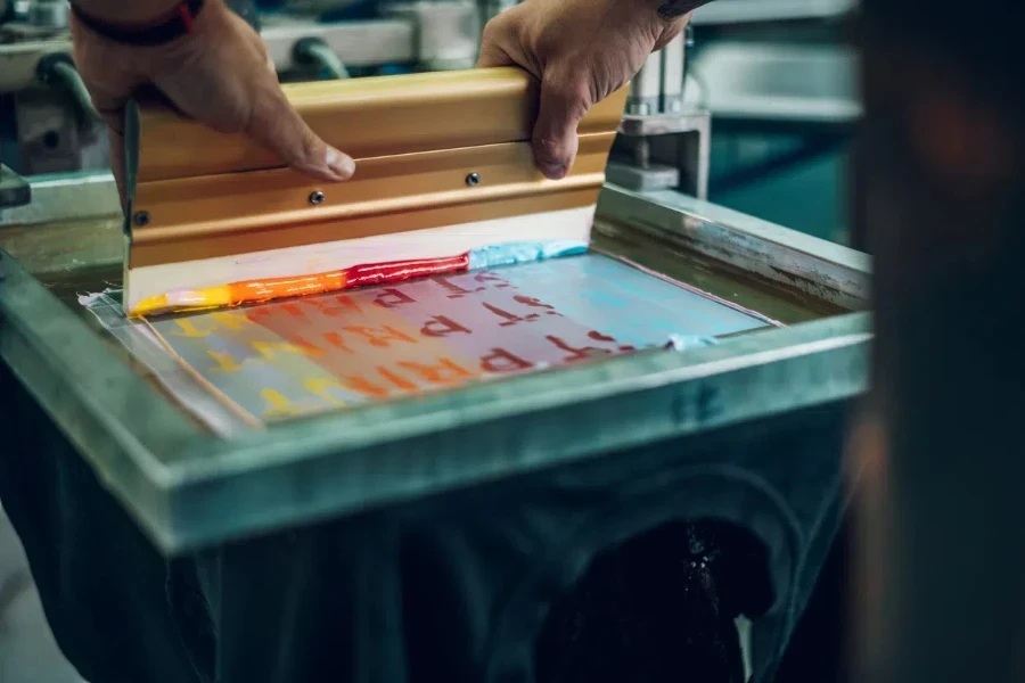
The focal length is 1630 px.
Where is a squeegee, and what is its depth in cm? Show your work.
Pixel: (366, 219)
Endpoints: (126, 225), (608, 150)
Apparent size = sqrt((608 - 126)^2 + (225 - 150)^2) = 488 px
Physical size: about 34.0 cm
Depth = focal length * physical size / apparent size = 1630 * 34.0 / 488 = 113.6 cm
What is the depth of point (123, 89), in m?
1.03
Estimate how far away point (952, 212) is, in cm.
57.8
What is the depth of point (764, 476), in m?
0.99
